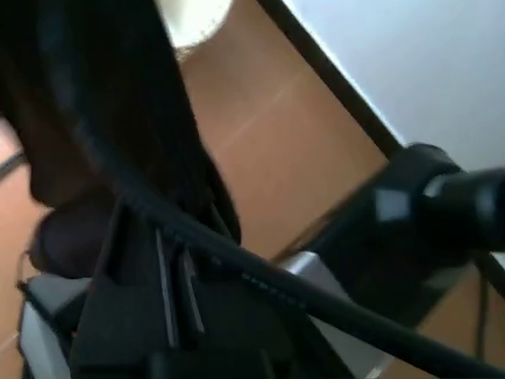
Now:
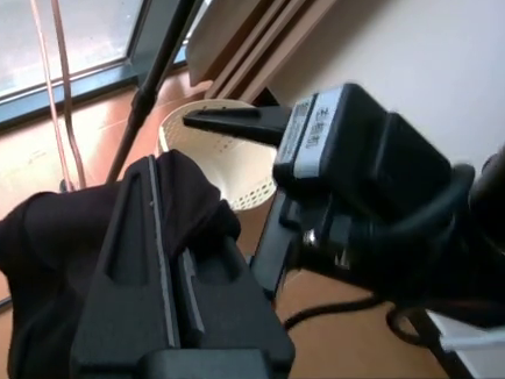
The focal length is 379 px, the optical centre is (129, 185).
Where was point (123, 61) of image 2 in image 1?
out of view
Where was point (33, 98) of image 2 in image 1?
out of view
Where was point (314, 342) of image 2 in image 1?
[282, 170]
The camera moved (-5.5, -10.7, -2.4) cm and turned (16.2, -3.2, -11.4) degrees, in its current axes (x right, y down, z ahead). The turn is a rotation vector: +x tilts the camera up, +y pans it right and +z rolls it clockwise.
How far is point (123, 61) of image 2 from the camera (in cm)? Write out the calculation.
Match in image 1: out of view, so can't triangulate
Depth by eye ≈ 159.6 cm
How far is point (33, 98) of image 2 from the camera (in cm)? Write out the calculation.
Match in image 1: out of view, so can't triangulate
Depth by eye ≈ 144.5 cm
